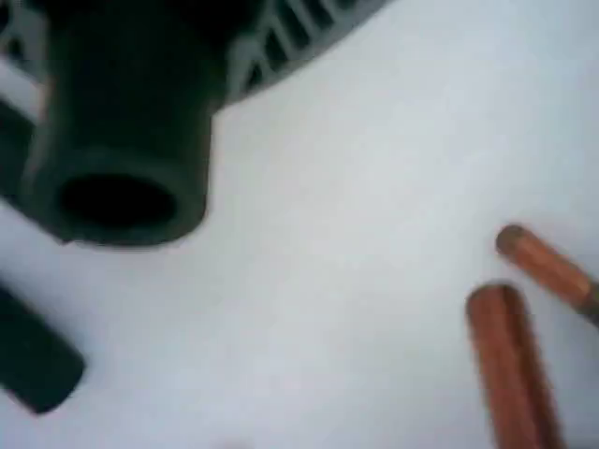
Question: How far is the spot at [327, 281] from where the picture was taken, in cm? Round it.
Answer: About 24 cm from the camera.

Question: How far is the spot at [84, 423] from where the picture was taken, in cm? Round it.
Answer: About 21 cm from the camera.

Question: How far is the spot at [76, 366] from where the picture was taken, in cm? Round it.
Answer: About 21 cm from the camera.

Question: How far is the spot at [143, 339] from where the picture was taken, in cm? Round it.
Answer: About 23 cm from the camera.

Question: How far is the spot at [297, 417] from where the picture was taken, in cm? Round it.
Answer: About 21 cm from the camera.

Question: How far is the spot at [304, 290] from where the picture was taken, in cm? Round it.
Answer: About 24 cm from the camera.

